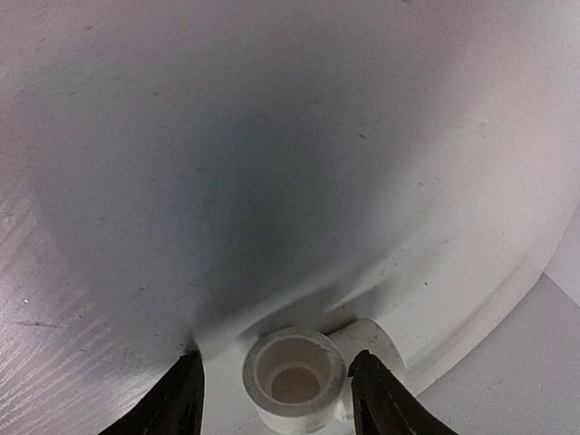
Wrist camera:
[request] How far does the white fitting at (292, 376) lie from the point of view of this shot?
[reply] 9.2 cm
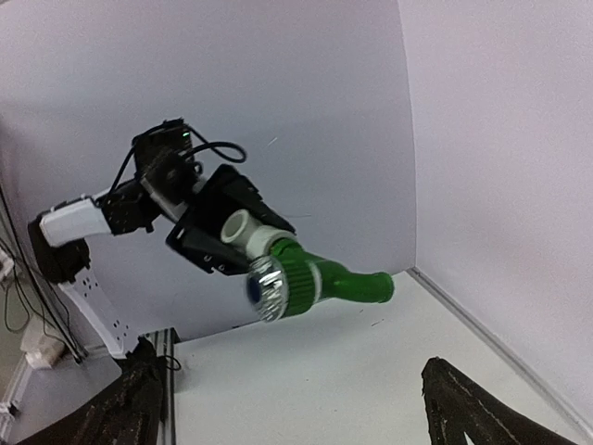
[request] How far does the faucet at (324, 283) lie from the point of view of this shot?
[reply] 18.3 cm
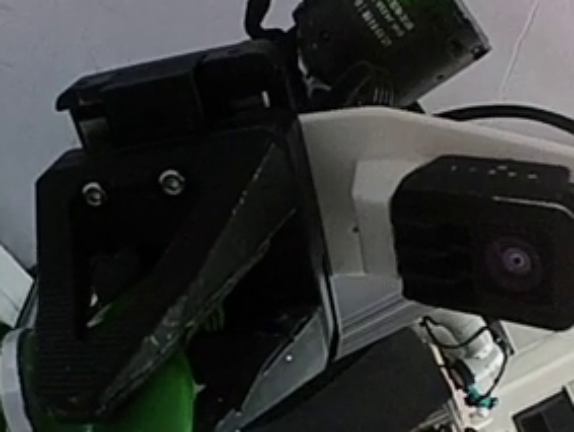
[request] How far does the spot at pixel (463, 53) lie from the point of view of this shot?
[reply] 23.7 cm
